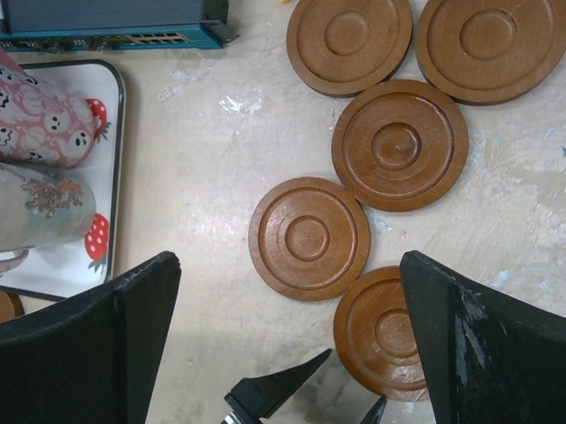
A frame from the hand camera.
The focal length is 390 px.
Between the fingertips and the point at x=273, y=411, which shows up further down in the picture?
the point at x=273, y=411

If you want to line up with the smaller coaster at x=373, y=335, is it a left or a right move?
right

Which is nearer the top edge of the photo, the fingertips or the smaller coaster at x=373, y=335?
the fingertips

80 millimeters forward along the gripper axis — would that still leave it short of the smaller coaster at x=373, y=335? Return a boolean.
false

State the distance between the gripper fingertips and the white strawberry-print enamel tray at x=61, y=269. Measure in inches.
15.4 inches

